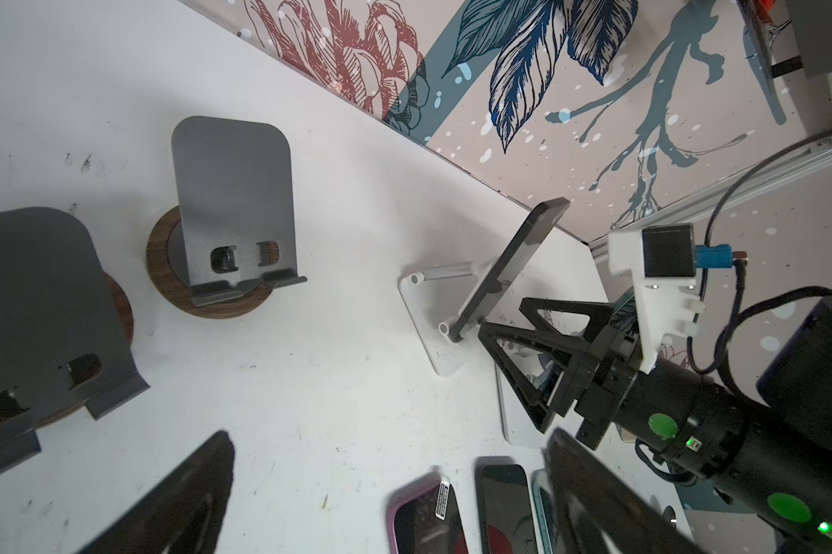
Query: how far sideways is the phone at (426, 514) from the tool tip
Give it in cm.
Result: Right: 3.2 cm.
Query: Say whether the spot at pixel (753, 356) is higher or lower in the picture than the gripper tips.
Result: Higher.
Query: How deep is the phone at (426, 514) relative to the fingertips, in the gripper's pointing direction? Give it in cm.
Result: 8.6 cm.
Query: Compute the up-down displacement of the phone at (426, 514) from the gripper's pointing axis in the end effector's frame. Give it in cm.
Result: Down: 20.7 cm.
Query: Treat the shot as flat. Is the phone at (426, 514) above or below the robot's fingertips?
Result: Below.
